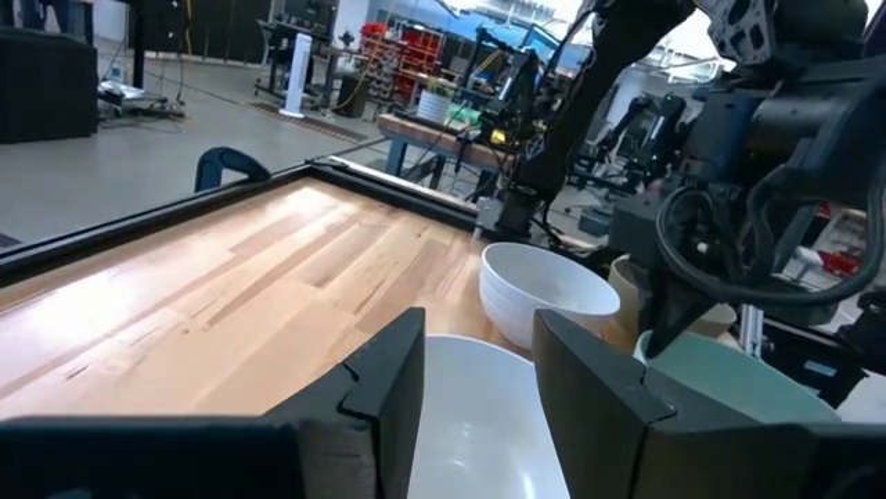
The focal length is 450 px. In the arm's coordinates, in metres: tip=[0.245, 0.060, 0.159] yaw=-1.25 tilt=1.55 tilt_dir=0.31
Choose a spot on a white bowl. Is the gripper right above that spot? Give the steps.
White bowl: at (533, 279)
Spot straight below the gripper: below the image
Gap right in the image ≈ 0.134 m
Gap up in the image ≈ 0.388 m
Image right, in the arm's axes = (cos(yaw), sin(yaw)) = (cos(-1.25), sin(-1.25)) = (0.315, -0.949)
Image up, in the arm's axes = (-sin(yaw), cos(yaw)) = (0.949, 0.315)
Move = gap right * image right + gap up * image up = 0.134 * (0.315, -0.949) + 0.388 * (0.949, 0.315) = (0.410, -0.005) m
New position = tip + move = (0.245, 0.060) + (0.410, -0.005) = (0.655, 0.055) m
Distance to move = sqrt(0.410^2 + (-0.005)^2) = 0.410 m
Lined up (within 0.02 m)? 0.410 >= 0.02, so no
